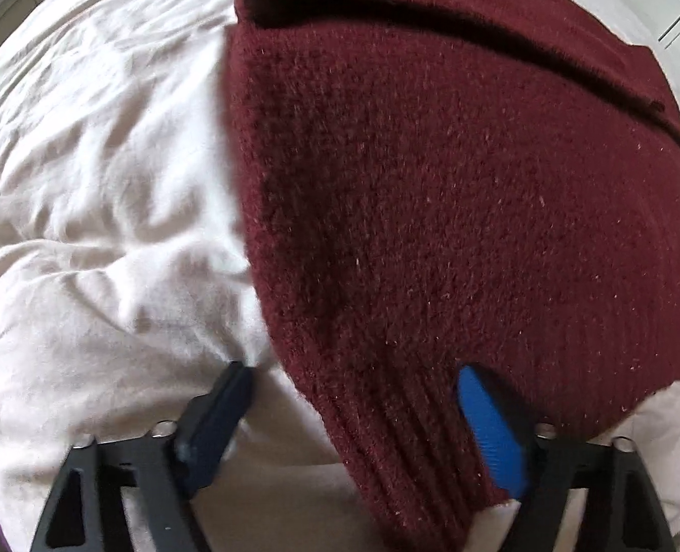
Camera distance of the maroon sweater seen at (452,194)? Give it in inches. 4.1
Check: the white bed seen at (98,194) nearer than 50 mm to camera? no
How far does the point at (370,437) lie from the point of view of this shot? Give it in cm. 9.6
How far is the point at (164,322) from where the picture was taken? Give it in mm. 111
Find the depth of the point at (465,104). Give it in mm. 108
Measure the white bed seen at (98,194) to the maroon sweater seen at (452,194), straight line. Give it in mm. 166
